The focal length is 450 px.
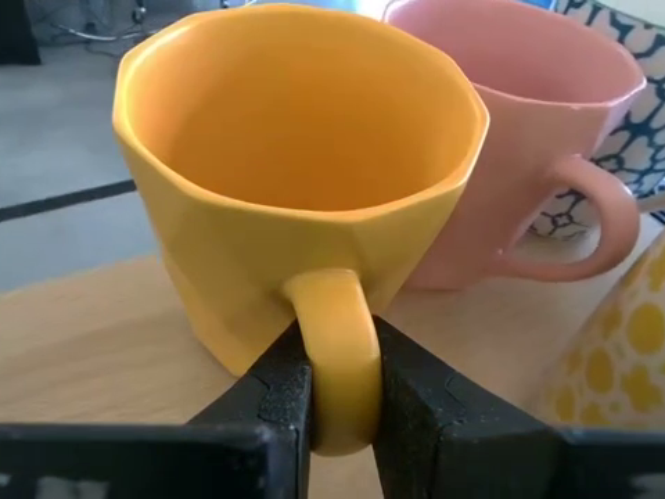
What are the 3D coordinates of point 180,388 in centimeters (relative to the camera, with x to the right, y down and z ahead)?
(-5.5, 5.0, 15.6)

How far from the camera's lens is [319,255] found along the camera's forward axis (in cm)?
8.8

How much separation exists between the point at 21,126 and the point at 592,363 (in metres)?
2.120

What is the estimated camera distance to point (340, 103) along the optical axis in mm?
143

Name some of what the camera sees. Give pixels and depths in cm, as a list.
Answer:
- yellow mug [297,175]: 16.0 cm

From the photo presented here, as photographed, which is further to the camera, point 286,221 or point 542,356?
point 542,356

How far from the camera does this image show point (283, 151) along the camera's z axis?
0.154 m

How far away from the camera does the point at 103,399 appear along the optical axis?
0.149 meters

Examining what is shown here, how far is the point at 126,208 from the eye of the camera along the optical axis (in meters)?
1.493

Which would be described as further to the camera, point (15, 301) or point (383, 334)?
point (15, 301)

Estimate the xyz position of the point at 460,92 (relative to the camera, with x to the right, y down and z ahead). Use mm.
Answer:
(32, -40, 117)

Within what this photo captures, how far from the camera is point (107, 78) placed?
2.049 metres

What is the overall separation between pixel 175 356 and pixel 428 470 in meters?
0.124

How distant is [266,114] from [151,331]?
9.4 centimetres

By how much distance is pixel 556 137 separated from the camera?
0.139m

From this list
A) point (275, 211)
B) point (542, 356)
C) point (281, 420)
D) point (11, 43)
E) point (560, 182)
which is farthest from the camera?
point (11, 43)

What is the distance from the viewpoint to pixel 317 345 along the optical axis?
3.23 inches

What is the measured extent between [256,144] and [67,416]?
112 millimetres
